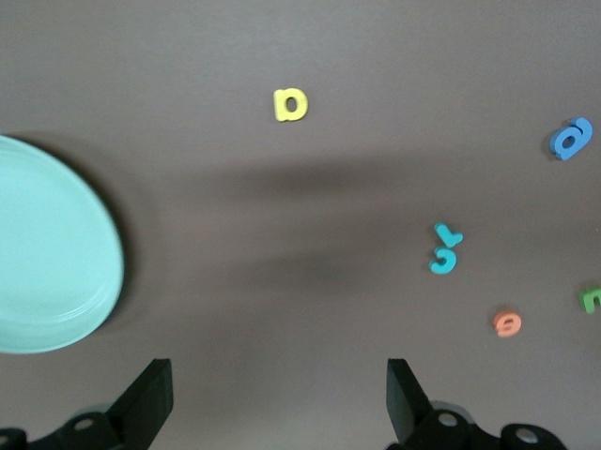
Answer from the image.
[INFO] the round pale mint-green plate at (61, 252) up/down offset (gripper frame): 2.8cm up
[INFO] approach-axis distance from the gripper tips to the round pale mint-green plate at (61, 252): 15.7cm
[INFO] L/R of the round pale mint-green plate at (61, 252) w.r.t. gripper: left
